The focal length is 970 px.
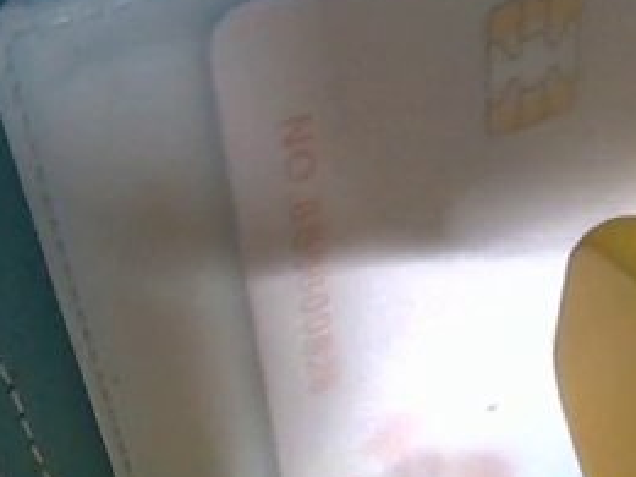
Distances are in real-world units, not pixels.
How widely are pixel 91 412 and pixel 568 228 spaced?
0.045m

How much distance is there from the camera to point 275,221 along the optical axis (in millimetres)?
77

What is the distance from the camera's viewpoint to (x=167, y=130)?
0.072 m

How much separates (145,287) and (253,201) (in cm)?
1.1

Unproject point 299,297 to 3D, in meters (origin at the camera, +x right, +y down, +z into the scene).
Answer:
(-0.002, 0.005, 0.079)

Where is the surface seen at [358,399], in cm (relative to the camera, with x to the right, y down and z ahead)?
(0.3, 1.4, 8.6)

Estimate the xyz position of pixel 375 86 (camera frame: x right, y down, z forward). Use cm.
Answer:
(0.4, -1.1, 7.3)

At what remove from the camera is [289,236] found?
0.077m

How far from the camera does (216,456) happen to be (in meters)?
0.086

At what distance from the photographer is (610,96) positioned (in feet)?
0.274

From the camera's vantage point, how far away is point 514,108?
80 mm

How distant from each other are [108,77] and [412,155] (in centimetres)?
2.5

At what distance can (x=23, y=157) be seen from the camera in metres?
0.070

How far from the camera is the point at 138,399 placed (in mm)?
82

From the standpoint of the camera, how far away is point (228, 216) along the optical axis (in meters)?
0.077

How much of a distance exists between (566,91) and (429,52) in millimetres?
14
